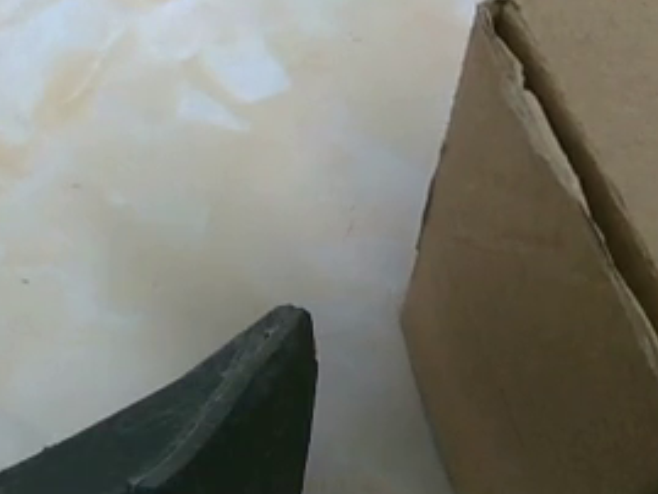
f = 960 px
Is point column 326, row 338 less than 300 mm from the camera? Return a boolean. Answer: True
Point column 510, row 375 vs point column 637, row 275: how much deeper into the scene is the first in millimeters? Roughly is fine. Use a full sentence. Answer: How much farther point column 510, row 375 is than point column 637, row 275 from the camera: 34 mm.
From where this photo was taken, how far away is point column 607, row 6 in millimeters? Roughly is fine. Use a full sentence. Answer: The camera is separated from point column 607, row 6 by 99 mm.
